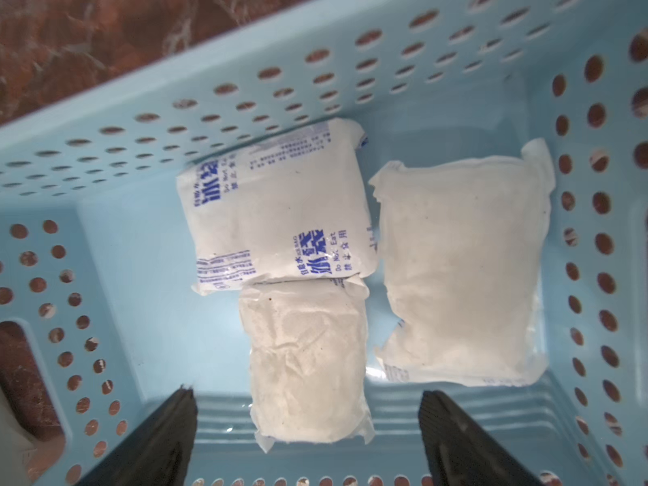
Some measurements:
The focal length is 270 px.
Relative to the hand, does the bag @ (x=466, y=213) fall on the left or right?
Right
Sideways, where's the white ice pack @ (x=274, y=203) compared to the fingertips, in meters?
Left by 0.017 meters
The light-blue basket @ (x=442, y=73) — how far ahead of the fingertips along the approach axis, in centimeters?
6.7 centimeters
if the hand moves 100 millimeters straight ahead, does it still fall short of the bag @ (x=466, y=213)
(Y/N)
N
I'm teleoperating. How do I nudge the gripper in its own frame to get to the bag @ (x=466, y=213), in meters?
Right by 0.066 meters, then up by 0.047 meters, then forward by 0.046 meters
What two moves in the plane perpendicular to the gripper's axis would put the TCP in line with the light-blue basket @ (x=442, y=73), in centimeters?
Right by 5.4 centimeters, then up by 9.6 centimeters
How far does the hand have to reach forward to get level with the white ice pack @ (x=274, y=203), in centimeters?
5.9 centimeters
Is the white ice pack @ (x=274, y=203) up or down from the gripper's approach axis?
Up
